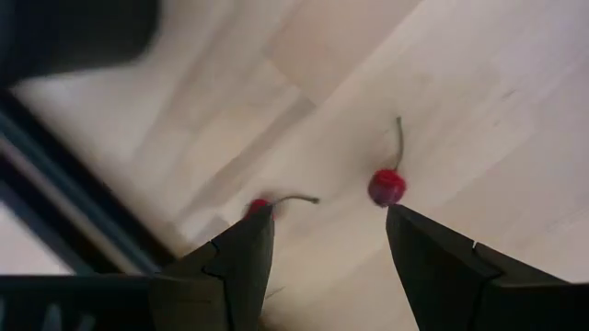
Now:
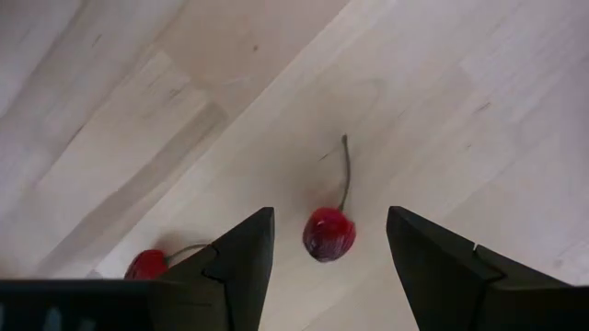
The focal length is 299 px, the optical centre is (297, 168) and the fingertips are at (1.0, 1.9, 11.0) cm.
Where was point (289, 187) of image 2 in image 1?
[356, 155]
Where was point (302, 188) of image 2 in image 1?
[365, 156]
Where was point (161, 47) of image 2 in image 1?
[268, 58]
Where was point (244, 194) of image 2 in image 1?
[322, 161]
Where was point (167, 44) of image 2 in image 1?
[272, 56]
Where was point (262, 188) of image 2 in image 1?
[335, 157]
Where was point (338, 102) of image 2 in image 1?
[394, 92]
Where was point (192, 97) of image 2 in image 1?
[289, 92]
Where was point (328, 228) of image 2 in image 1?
[385, 183]
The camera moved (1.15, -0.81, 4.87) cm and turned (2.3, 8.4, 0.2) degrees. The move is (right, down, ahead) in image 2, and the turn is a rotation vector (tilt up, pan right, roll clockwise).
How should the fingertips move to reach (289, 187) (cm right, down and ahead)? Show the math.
In image 1: (356, 155)
Lens distortion: small
Corrected for the turn = (356, 155) rotated by (-2.3, -8.4, -0.2) degrees = (311, 167)
Disparity in x = 311 − 289 = 22 px
Pixels from centre = 311 − 297 = 14 px
Depth = (focal length × move right − pixels from centre × move ahead) ÷ disparity = (299 × 1.15 − 14 × 4.87) ÷ 22 = (343.85 − 68.18) ÷ 22 = 275.67 ÷ 22 = 12.5 cm
Right of the camera = (x − centre x) × depth ÷ focal length = (289 − 297) × 12.5 ÷ 299 = -0.3 cm
Down from the camera = (y − centre y) × depth ÷ focal length = (187 − 168) × 12.5 ÷ 299 = 0.8 cm
Offset = (right, down, depth) − fingertips = (-0.3, 0.8, 12.5) − (1.0, 1.9, 11.0) = (-1.3, -1.1, 1.5) cm
Would closing now pinch that exact spot? no
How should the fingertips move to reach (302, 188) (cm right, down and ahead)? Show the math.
In image 1: (365, 156)
Lens distortion: small
Corrected for the turn = (365, 156) rotated by (-2.3, -8.4, -0.2) degrees = (320, 168)
Disparity in y = 168 − 188 = -20 px
Pixels from centre = 168 − 168 = 0 px
Depth = (focal length × move down − pixels from centre × move ahead) ÷ disparity = (299 × (-0.81) − 0 × 4.87) ÷ (-20) = (-242.19 − 0) ÷ (-20) = -242.19 ÷ (-20) = 12.1 cm
Right of the camera = (x − centre x) × depth ÷ focal length = (302 − 297) × 12.1 ÷ 299 = 0.2 cm
Down from the camera = (y − centre y) × depth ÷ focal length = (188 − 168) × 12.1 ÷ 299 = 0.8 cm
Offset = (right, down, depth) − fingertips = (0.2, 0.8, 12.1) − (1.0, 1.9, 11.0) = (-0.8, -1.1, 1.1) cm
Would closing now pinch that exact spot? maybe
